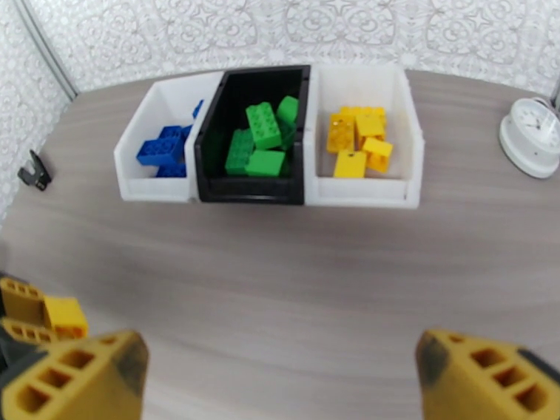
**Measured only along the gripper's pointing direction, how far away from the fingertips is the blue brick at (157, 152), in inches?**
12 in

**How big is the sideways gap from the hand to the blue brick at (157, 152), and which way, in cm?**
Left by 17 cm

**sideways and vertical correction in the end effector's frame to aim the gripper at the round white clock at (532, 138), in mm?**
Right by 324 mm; up by 22 mm

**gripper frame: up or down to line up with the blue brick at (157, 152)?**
Down

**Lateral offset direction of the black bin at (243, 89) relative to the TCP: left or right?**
Left

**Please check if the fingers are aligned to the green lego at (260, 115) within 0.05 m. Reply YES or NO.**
YES

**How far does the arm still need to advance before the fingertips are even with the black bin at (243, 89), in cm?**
37 cm

